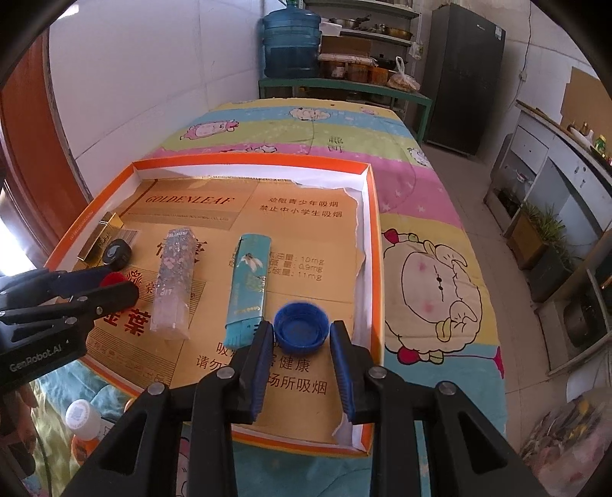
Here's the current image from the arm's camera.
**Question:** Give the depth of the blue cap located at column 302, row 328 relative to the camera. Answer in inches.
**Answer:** ~5.2 inches.

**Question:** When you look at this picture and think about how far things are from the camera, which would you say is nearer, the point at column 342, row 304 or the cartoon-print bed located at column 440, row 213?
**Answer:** The point at column 342, row 304.

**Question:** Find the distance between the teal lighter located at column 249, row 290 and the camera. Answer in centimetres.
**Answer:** ~14.1 centimetres.

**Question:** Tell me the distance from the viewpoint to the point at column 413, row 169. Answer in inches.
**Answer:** ~11.0 inches.

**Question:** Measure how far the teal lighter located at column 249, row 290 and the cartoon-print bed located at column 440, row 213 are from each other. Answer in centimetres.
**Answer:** ~21.2 centimetres.

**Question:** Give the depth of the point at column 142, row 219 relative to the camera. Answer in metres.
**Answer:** ~0.199 metres.

